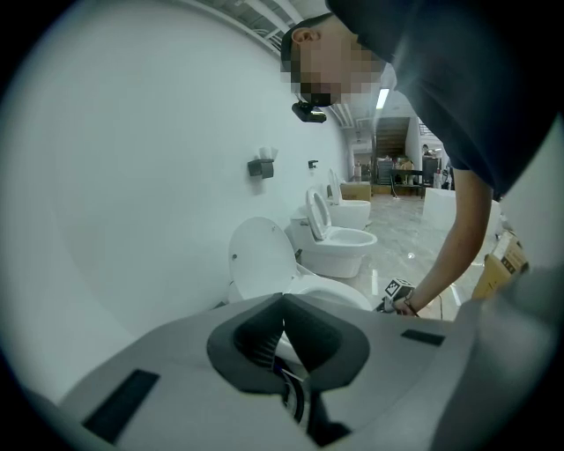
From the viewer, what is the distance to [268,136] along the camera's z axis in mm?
1006

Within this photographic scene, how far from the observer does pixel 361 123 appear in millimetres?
3580

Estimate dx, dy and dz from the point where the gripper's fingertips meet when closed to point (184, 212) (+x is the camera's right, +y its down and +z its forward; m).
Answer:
(-0.479, -0.131, 0.452)

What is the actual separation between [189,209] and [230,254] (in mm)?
371

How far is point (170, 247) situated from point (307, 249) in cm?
101.4

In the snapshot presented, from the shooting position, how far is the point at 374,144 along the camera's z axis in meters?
3.735

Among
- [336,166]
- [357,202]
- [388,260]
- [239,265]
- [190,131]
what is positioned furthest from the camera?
[336,166]

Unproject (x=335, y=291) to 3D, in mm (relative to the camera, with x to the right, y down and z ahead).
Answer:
(261, 305, 587)

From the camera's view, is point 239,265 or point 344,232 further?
point 344,232

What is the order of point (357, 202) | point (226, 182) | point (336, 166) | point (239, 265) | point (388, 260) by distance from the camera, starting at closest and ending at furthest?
point (239, 265)
point (226, 182)
point (388, 260)
point (357, 202)
point (336, 166)

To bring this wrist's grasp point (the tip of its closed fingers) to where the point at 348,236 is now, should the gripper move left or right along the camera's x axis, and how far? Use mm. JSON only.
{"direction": "right", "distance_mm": 637}

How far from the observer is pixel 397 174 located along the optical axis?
295.6cm

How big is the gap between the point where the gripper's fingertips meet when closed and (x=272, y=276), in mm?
507

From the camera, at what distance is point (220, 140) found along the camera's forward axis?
2.190ft

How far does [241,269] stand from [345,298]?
0.486 m

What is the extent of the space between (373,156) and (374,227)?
382.6 centimetres

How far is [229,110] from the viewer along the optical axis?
2.191 ft

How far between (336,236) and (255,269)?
3.220 ft

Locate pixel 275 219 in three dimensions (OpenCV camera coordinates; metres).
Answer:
(-0.056, -0.079, 1.184)

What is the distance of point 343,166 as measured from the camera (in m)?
3.709

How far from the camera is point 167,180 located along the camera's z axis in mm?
475

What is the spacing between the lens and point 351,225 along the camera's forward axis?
75.26 inches

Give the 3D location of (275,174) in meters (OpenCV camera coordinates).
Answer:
(-0.056, -0.480, 1.136)

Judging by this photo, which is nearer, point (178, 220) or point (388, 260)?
point (178, 220)

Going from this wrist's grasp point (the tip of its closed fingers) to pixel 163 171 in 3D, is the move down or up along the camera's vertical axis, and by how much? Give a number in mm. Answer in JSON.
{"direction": "up", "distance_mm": 310}

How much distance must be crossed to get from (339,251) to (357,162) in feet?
16.020

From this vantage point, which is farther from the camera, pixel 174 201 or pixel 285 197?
pixel 285 197
